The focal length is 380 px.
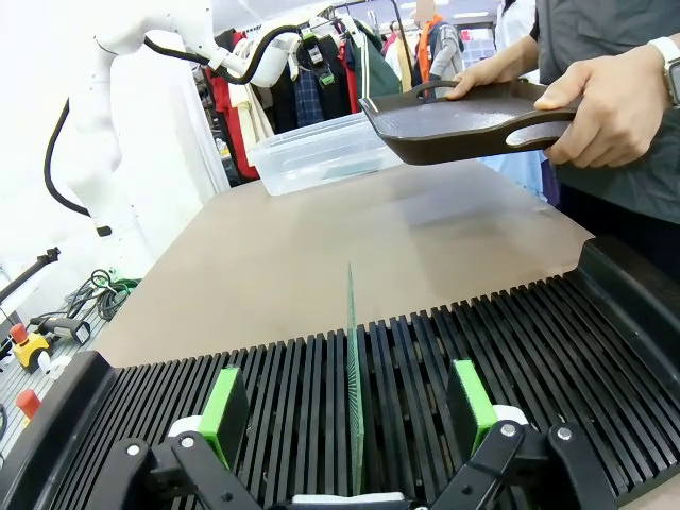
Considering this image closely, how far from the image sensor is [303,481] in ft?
0.571

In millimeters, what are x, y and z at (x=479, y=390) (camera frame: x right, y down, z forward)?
(47, 43, 120)

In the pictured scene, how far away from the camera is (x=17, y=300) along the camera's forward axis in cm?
84.8

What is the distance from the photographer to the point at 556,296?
10.04 inches

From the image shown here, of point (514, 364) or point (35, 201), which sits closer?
point (514, 364)

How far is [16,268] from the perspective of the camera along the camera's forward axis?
39.77 inches

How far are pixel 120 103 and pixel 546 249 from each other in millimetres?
1997

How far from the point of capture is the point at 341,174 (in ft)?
2.462

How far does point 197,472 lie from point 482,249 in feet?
1.096

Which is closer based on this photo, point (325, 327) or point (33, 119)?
point (325, 327)

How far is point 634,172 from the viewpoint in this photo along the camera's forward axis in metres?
0.318

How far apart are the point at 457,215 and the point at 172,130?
5.530 feet

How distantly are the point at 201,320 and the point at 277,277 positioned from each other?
9.7cm

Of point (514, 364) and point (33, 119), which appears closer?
point (514, 364)

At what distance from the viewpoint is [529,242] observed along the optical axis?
347 millimetres

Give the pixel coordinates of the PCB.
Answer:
(351, 340)

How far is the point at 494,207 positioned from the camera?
1.458ft

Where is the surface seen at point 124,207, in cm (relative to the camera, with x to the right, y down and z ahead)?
(-53.6, -13.7, 84.2)
